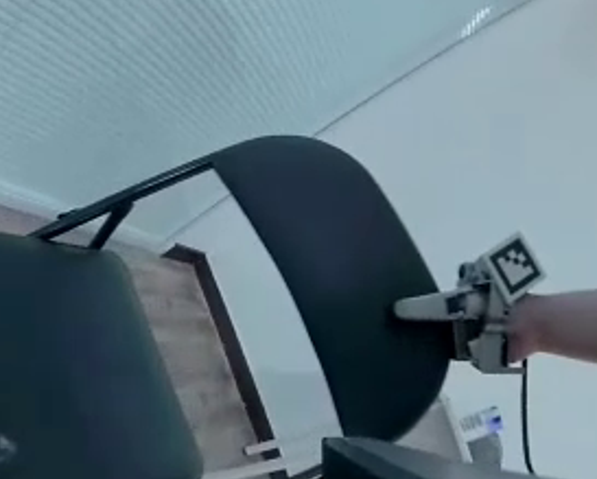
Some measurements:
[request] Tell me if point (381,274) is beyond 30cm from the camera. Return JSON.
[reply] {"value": true}
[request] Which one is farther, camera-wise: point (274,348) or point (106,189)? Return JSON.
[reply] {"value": "point (274,348)"}
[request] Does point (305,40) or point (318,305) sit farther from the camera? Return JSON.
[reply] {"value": "point (305,40)"}
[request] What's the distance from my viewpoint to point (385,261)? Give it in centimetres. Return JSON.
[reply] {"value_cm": 46.1}
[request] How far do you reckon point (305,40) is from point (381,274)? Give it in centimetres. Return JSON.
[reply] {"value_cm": 74.0}
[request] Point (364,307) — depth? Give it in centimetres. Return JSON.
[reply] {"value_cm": 42.0}
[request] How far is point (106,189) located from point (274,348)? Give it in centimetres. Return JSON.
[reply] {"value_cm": 94.2}
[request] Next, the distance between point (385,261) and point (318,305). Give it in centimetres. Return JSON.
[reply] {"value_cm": 12.2}
